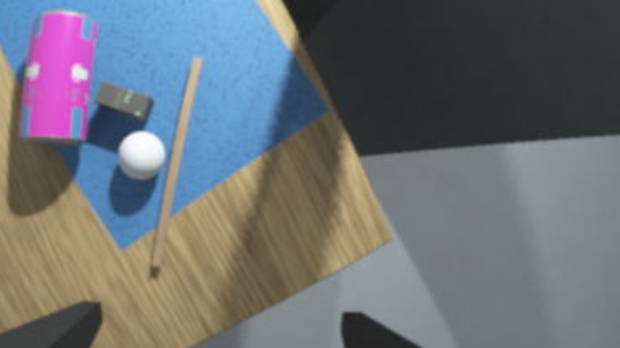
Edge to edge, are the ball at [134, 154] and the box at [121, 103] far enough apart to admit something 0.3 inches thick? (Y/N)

Y

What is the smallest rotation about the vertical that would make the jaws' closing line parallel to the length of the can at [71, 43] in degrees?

89°

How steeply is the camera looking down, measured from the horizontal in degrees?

75°

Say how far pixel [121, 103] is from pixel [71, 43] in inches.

2.9 inches

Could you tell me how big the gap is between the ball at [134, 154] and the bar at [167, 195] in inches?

0.3 inches

